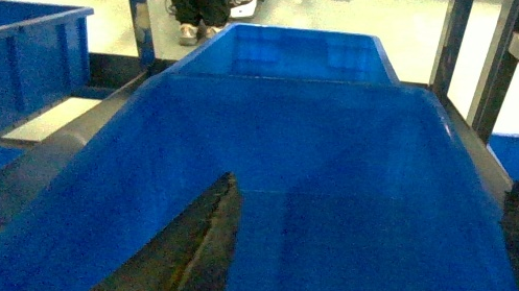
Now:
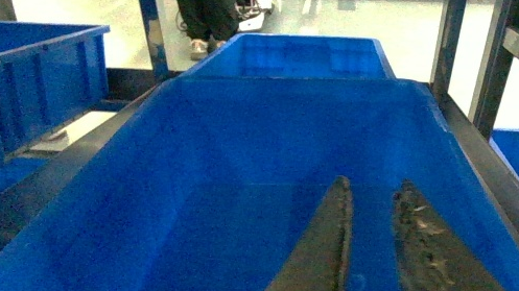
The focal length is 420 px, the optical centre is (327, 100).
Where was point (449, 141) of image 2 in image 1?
[465, 162]
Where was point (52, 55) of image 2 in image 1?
[29, 37]
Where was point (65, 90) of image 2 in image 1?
[42, 75]
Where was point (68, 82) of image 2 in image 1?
[46, 67]
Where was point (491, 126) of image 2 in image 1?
[489, 132]
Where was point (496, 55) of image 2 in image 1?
[500, 60]
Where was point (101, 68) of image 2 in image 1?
[83, 52]
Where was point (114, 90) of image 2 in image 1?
[97, 76]
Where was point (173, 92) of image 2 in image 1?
[161, 89]
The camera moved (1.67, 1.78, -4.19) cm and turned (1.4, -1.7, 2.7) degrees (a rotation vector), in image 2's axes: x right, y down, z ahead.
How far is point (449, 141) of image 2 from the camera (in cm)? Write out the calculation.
In image 1: (465, 162)
Lens distortion: small
Without the rotation = (465, 162) rotated by (-1.4, 1.7, -2.7) degrees = (483, 166)
Shift in x = 483 - 449 = 34 px
Pixels from centre = 483 - 327 = 156 px
Depth = (focal length * move right - pixels from centre * move ahead) / shift = (420 * 1.67 - 156 * (-4.19)) / 34 = (701.4 - (-653.64)) / 34 = 1355.04 / 34 = 39.9 cm
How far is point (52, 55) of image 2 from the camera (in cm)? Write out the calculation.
In image 1: (29, 37)
Lens distortion: small
Without the rotation = (29, 37) rotated by (-1.4, 1.7, -2.7) degrees = (46, 62)
Shift in y = 62 - 55 = 7 px, too small to triangulate
Estimated depth ~ 76.1 cm
